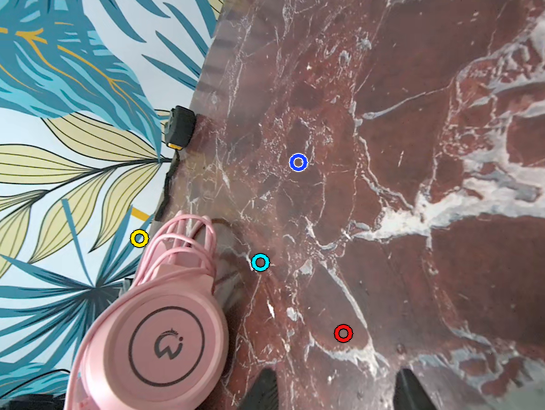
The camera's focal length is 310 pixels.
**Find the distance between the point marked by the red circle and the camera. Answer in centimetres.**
About 17.4 cm

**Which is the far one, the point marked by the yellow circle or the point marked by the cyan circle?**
The point marked by the yellow circle

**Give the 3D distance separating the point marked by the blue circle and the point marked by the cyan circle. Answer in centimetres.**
About 8.4 cm

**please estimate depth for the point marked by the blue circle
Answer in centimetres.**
About 25.3 cm

